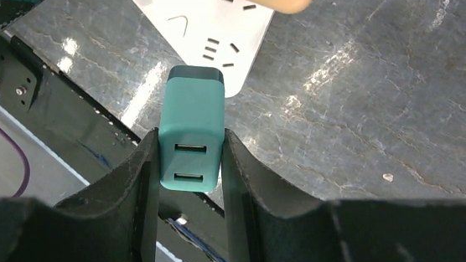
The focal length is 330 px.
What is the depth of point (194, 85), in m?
0.143
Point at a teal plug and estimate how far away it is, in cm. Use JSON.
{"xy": [191, 128], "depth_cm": 12.6}
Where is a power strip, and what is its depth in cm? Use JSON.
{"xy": [213, 28], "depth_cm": 20.6}
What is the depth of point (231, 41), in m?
0.208
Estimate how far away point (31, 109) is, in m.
0.395
